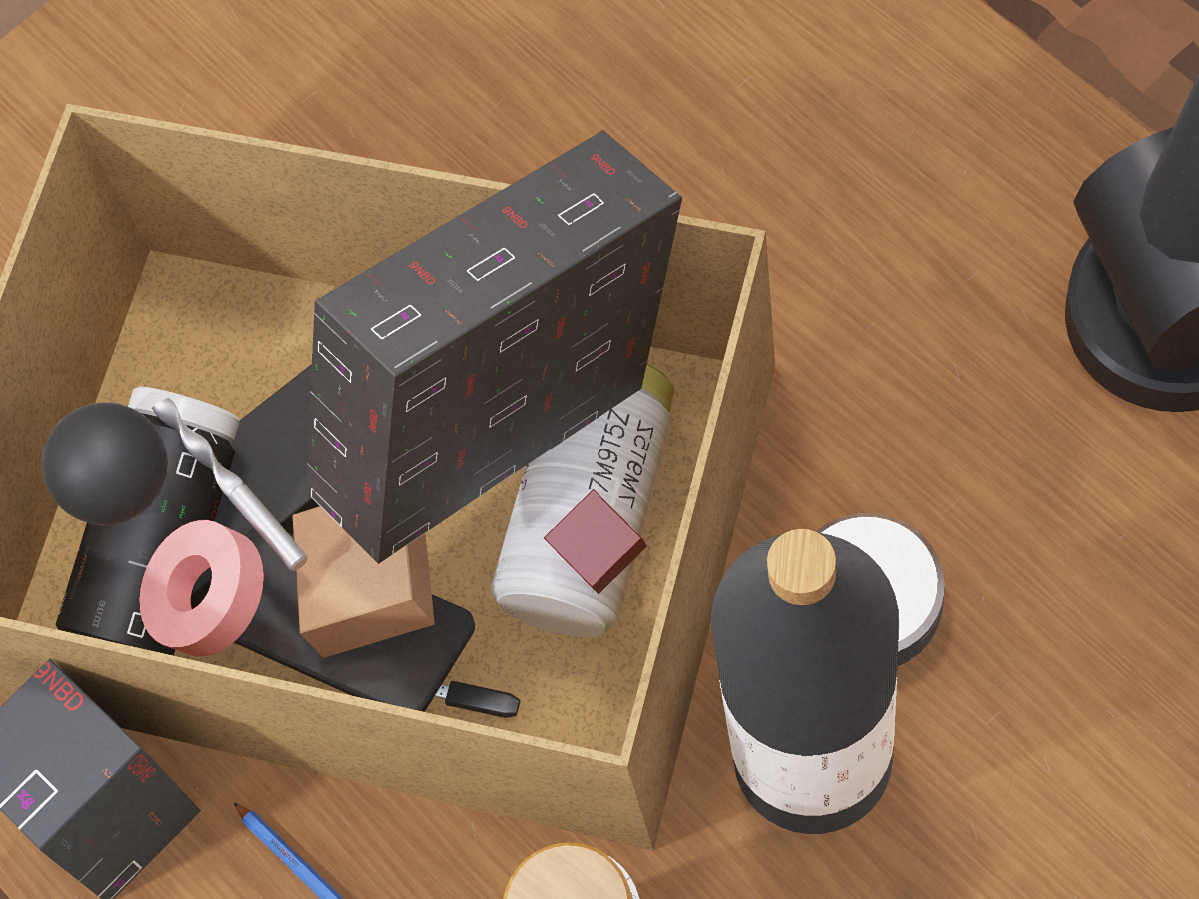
- Which object, the jar seen at x=557, y=486 or the bottle seen at x=808, y=678, has more distance to the camera? Answer in a sentence.
- That's the jar.
- Could you estimate how far the point at x=721, y=432 is from the camera? Tell me briefly.
- Depth: 1.30 m.
- What distance separates the jar seen at x=557, y=486 from the box seen at x=84, y=785? Answer in a sentence.
- It's about 0.30 m.
- Range to the box seen at x=84, y=785? Tell me briefly.
- Around 1.27 m.
- Give the depth of the point at x=469, y=623 relative to the camera. Tell me briefly.
- Looks like 1.37 m.
- What distance separates the point at x=833, y=817 from the camera? Answer in a sentence.
- I'd estimate 1.33 m.
